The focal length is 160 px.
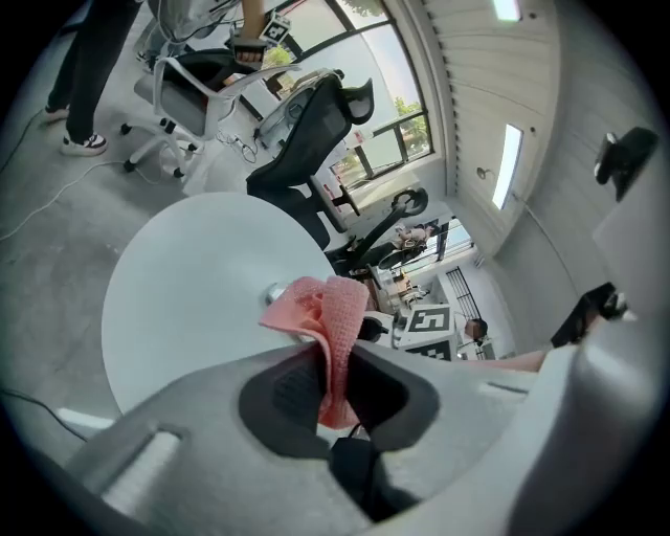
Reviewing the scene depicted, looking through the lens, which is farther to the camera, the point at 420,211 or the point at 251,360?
the point at 420,211

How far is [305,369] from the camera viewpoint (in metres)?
0.077

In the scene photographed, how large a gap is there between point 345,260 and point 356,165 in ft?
10.411

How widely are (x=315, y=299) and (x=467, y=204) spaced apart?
461.6 cm

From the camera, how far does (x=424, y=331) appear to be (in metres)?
0.172

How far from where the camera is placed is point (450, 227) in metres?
3.934

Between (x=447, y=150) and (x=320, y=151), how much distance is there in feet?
11.420

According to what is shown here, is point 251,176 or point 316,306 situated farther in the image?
point 251,176

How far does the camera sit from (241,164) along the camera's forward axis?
1.243 meters

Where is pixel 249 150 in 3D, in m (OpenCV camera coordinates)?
(-0.931, -1.288, 1.394)

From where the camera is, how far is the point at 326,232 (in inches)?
43.75

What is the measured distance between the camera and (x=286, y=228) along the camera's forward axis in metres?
0.339

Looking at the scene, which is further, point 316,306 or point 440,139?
point 440,139

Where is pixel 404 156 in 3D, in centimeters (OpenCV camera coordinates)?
(159.7, -247.9, 296.6)

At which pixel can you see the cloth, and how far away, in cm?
(327, 314), 9.8 cm

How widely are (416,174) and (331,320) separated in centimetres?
405.1

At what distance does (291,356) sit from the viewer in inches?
3.02

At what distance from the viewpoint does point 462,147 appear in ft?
7.184
